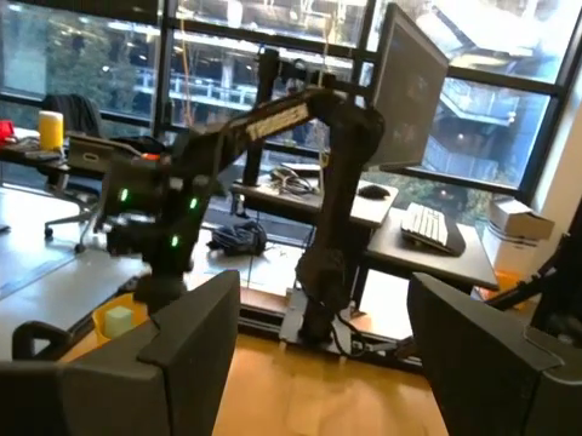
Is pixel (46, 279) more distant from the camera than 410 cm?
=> No.
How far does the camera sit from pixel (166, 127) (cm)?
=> 344.4 cm.
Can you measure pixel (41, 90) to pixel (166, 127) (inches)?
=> 48.2 in.
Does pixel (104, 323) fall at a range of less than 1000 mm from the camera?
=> Yes.
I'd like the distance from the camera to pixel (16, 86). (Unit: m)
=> 3.539 m.
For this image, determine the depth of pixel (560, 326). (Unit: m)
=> 0.614 m.
